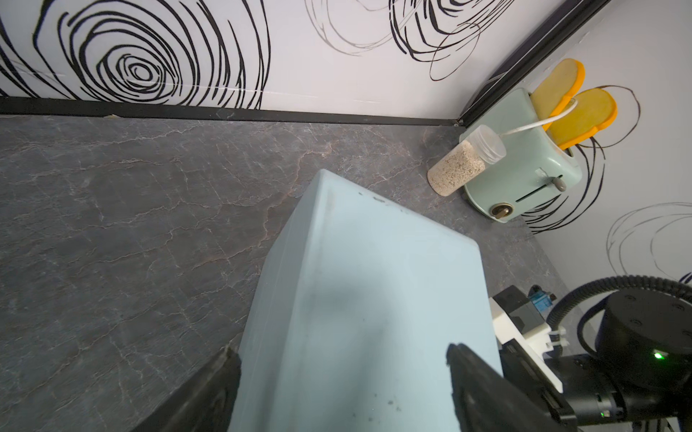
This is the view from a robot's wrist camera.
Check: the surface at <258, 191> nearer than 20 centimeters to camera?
No.
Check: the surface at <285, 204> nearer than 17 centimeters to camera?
No.
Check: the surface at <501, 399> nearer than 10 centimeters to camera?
Yes.
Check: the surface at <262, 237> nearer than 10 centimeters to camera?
No.
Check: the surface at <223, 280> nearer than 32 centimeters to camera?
Yes.
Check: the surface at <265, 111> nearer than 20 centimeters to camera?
No.
